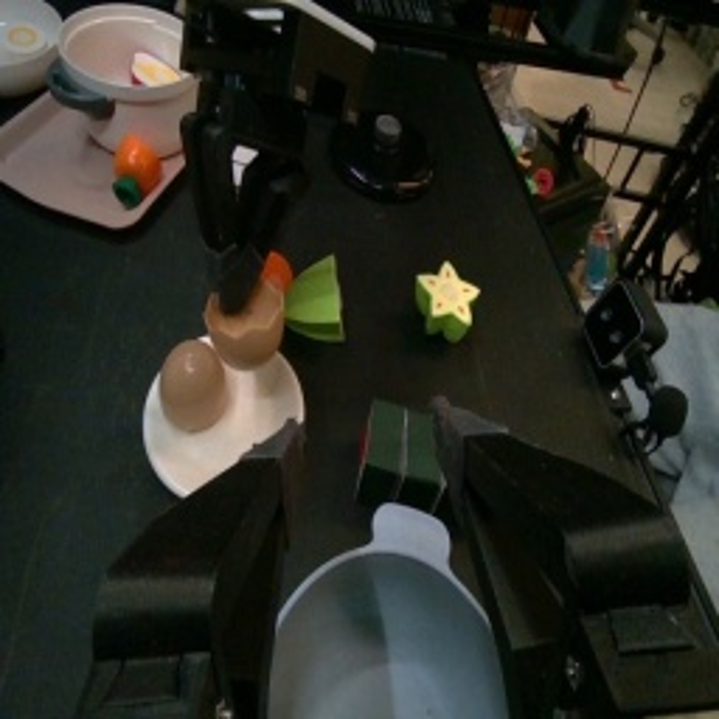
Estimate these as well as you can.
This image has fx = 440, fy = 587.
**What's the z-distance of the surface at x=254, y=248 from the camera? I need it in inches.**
9.5in.

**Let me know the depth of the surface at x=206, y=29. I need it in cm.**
20.3cm.

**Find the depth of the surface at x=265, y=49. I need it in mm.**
210mm.

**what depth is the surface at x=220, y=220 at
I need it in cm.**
22.8cm.

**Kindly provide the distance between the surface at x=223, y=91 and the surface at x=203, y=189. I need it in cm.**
3.7cm.

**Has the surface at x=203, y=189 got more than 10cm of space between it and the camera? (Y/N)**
Y.

